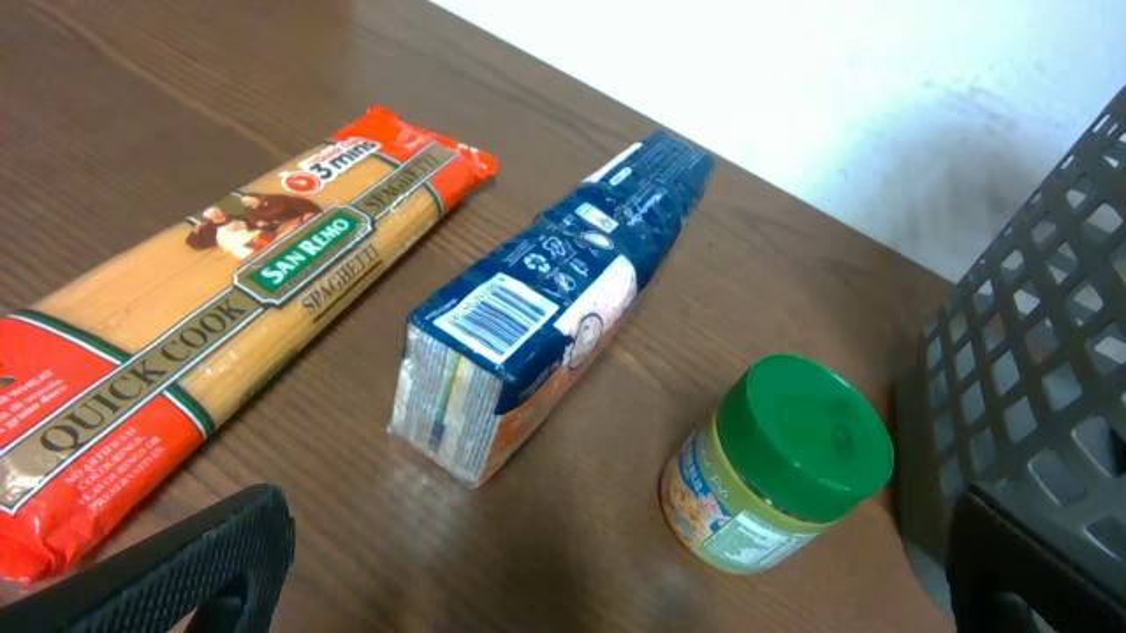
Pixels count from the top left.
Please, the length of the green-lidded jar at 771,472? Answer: 0.100 meters
